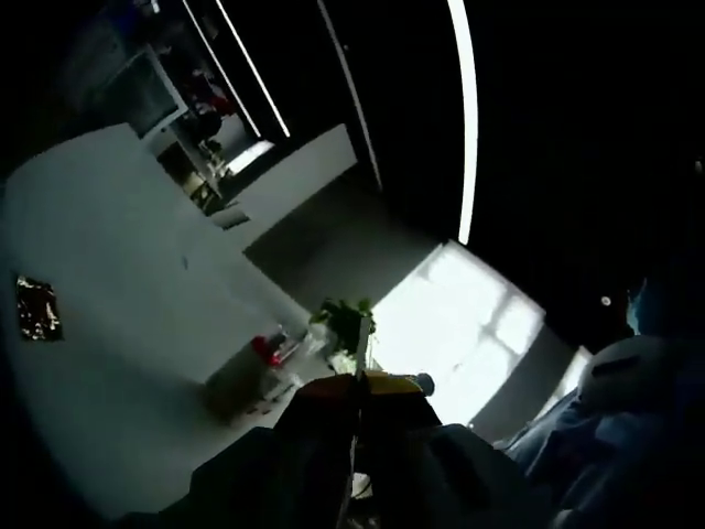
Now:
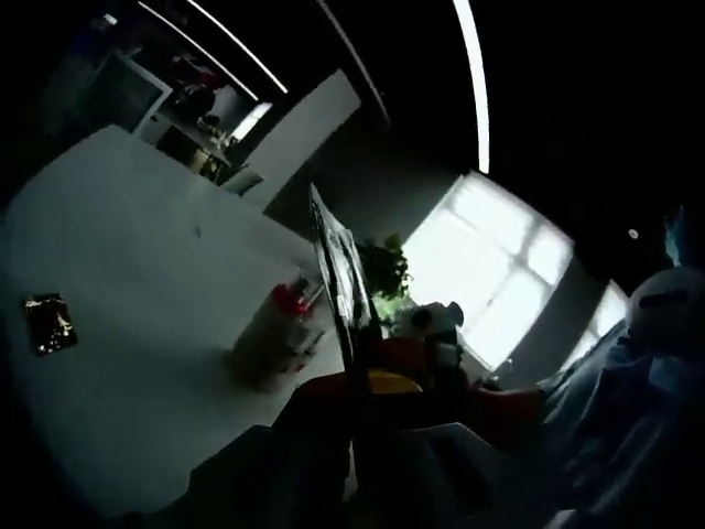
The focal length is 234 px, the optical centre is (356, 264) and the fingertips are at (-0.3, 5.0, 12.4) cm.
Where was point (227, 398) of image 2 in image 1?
[199, 427]
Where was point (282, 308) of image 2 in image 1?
[259, 357]
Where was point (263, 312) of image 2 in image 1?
[240, 358]
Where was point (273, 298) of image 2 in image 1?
[252, 347]
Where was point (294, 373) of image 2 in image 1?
[260, 415]
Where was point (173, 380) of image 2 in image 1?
[153, 401]
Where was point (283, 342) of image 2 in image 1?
[256, 386]
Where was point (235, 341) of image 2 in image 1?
[207, 378]
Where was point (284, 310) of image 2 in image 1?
[261, 359]
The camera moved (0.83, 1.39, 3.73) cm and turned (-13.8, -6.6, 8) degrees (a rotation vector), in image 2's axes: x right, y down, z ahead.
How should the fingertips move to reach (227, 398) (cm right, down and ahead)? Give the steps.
Same point in image 1: (199, 427)
Lens distortion: too large to triangulate
Depth by eye ≈ 20.2 cm
Right of the camera ≈ -14.6 cm
Down from the camera ≈ 15.1 cm
From the fingertips = (right, down, depth) - fingertips = (-14.6, 15.1, 20.2) - (-0.3, 5.0, 12.4) = (-14.3, 10.1, 7.8) cm
Between the fingers? no
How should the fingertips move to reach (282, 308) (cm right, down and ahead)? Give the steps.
Same point in image 1: (259, 357)
Lens distortion: too large to triangulate
Depth by eye ≈ 24.8 cm
Right of the camera ≈ -8.2 cm
Down from the camera ≈ 4.8 cm
From the fingertips = (right, down, depth) - fingertips = (-8.2, 4.8, 24.8) - (-0.3, 5.0, 12.4) = (-7.9, -0.2, 12.4) cm
Between the fingers? no
